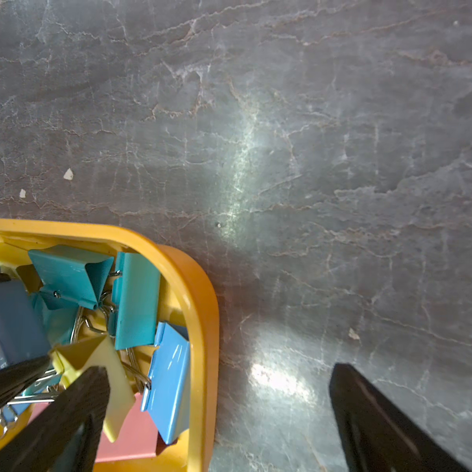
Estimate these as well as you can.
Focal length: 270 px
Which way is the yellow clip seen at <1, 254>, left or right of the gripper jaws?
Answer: left
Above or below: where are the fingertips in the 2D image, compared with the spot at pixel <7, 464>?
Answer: above
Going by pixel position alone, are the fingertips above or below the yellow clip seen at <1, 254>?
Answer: below
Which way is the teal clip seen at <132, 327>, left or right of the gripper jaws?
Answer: left
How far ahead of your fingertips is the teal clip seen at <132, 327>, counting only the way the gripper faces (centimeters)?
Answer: 5.1
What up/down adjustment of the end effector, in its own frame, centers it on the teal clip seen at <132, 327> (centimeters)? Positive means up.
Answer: -2.6
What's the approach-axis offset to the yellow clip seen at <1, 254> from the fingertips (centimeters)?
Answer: 10.0
